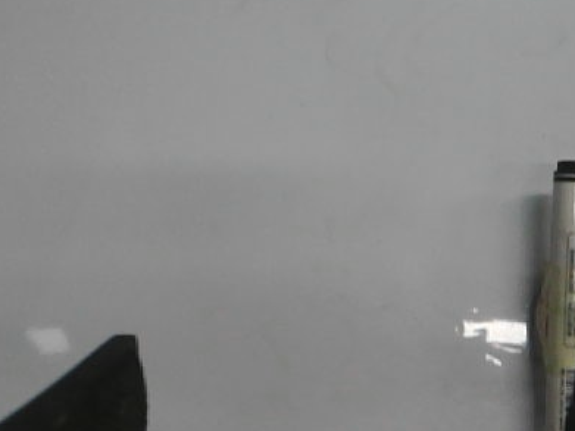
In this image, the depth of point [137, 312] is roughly 324 millimetres.
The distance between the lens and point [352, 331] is 313 millimetres.
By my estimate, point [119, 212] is 328 millimetres from the camera.
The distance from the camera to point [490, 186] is 309 millimetres.
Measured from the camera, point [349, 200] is 316 millimetres away.
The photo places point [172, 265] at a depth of 324 millimetres.
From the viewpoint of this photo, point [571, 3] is 308 millimetres away.
